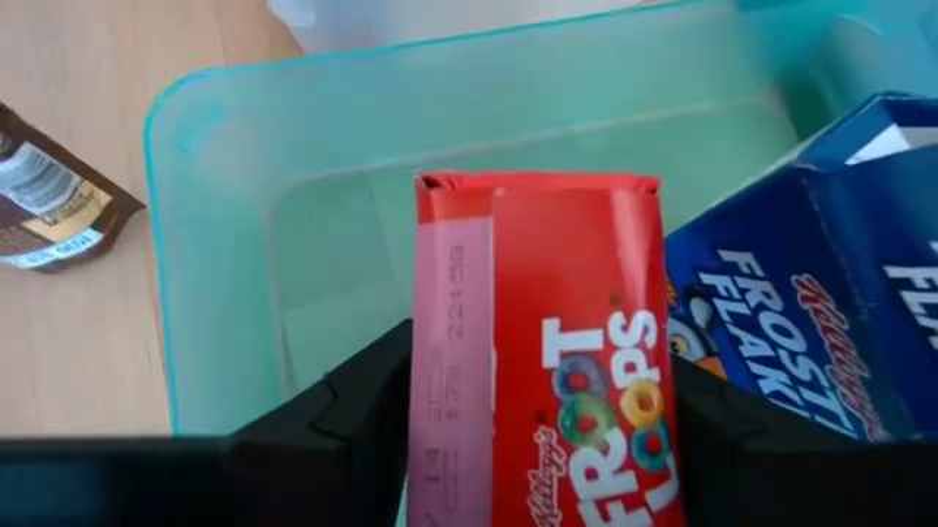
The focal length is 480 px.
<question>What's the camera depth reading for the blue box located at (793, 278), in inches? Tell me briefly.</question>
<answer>3.5 inches, roughly.</answer>
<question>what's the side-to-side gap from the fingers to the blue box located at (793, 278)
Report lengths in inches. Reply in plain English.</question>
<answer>For the blue box located at (793, 278): 2.0 inches to the right.</answer>
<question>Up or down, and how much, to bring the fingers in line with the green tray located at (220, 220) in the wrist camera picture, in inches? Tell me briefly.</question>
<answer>About 0.4 inches up.</answer>
